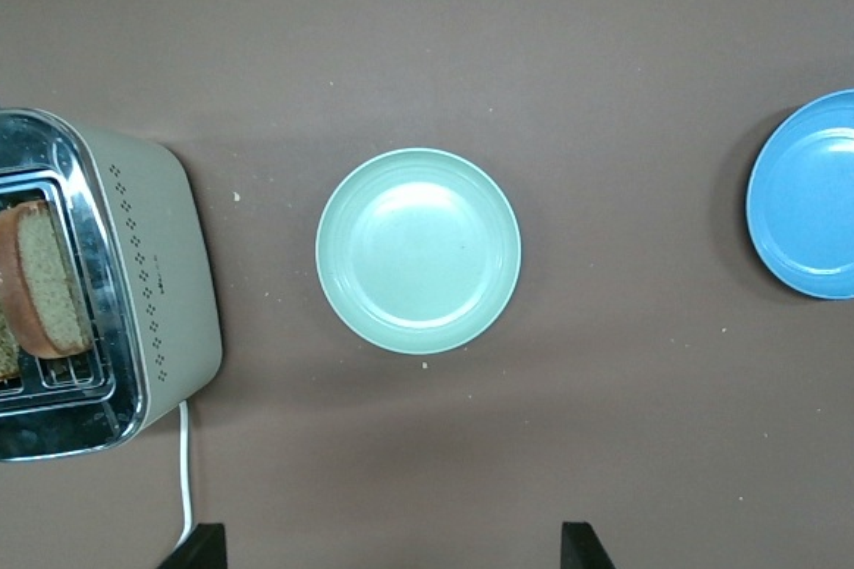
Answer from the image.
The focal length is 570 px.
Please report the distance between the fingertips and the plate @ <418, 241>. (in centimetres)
42.5 centimetres

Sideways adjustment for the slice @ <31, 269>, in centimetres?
Left by 24.5 centimetres

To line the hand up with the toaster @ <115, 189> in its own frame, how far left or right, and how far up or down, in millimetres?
Left by 221 millimetres, up by 135 millimetres

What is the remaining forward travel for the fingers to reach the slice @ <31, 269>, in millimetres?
201 millimetres

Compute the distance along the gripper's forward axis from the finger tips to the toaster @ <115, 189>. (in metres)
0.260 metres

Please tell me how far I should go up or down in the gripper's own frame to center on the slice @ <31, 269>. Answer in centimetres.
Up by 7.7 centimetres

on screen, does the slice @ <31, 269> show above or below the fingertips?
Above

